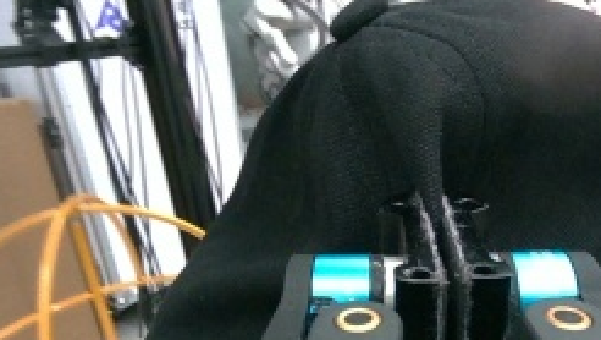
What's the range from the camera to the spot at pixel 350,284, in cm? Looks like 8.6 centimeters.
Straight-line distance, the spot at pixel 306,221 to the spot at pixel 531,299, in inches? Around 2.9 inches, point to point.
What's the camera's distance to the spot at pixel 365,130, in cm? It's roughly 13.3 centimeters from the lens.
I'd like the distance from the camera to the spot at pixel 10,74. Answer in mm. Depth: 1970 millimeters.
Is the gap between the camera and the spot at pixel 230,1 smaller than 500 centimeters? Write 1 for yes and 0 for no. 1
